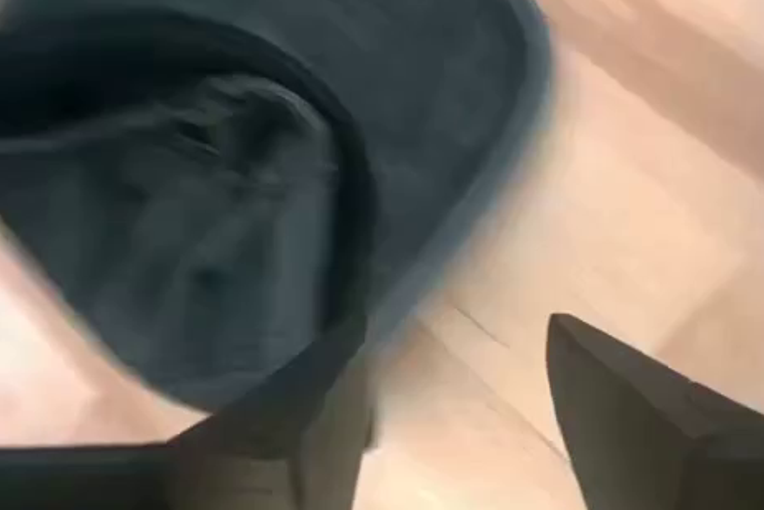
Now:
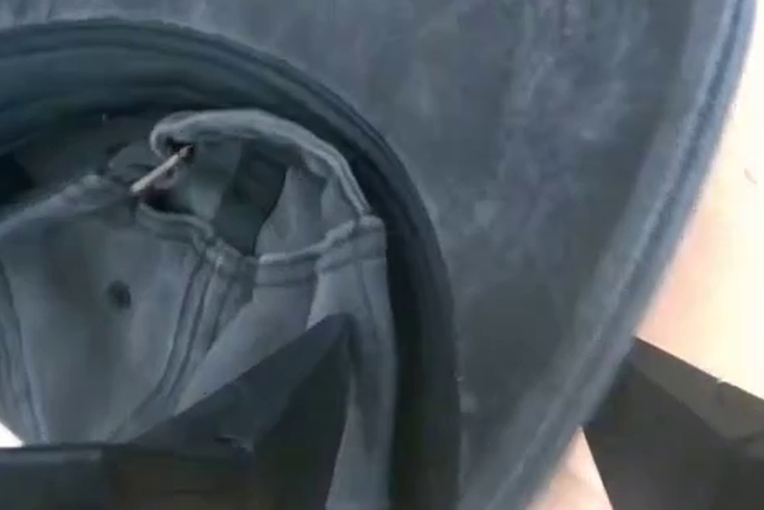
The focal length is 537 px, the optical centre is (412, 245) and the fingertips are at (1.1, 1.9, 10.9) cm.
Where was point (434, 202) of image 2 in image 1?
[374, 159]
